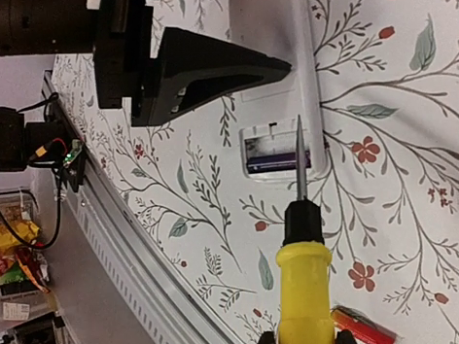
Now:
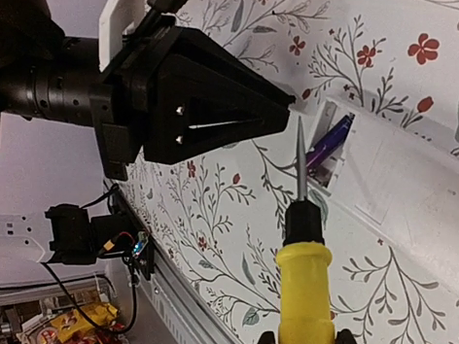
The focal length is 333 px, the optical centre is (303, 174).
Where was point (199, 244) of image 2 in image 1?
[135, 152]
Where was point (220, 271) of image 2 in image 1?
[153, 180]
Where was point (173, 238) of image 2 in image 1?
[108, 146]
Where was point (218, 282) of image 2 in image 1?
[149, 191]
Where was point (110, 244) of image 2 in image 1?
[42, 150]
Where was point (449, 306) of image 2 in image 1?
[382, 222]
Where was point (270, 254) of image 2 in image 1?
[208, 161]
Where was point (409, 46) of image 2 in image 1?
out of view
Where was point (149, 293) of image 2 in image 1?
[74, 207]
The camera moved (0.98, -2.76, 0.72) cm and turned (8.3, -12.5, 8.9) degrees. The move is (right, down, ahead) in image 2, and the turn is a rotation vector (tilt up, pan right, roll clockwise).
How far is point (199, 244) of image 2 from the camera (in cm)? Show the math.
In image 1: (135, 152)
Lens distortion: too large to triangulate
Depth by eye ≈ 32.7 cm
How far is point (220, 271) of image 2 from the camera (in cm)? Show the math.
In image 1: (153, 180)
Lens distortion: too large to triangulate
Depth by eye ≈ 30.2 cm
